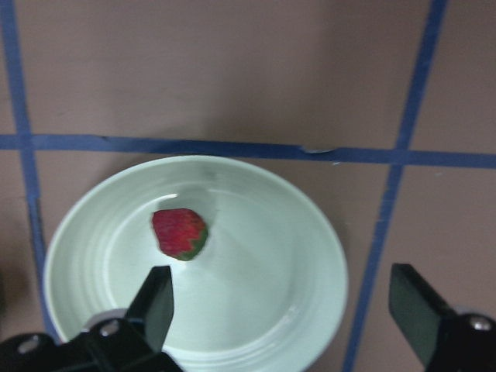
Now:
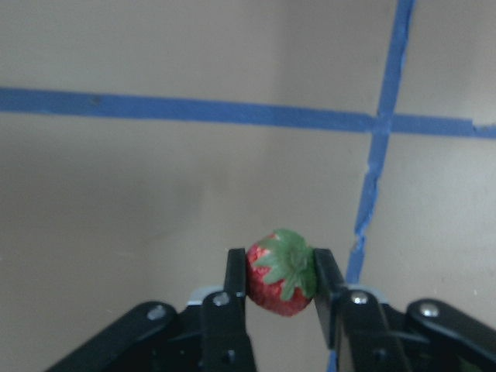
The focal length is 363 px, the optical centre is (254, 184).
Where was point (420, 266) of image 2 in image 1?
out of view
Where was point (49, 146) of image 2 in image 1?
out of view
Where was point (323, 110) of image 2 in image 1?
out of view
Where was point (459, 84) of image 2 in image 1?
out of view
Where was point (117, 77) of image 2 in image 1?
out of view
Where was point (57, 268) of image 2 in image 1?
out of view
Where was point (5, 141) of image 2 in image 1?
out of view
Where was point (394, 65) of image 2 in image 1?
out of view
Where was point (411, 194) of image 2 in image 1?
out of view
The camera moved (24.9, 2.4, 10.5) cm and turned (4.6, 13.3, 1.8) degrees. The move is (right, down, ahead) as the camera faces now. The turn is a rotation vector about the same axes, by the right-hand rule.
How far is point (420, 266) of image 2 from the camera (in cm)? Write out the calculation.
Match in image 1: out of view, so can't triangulate
Depth by eye ≈ 22.5 cm
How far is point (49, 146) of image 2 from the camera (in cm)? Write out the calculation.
Match in image 1: out of view, so can't triangulate
Depth by eye ≈ 15.8 cm
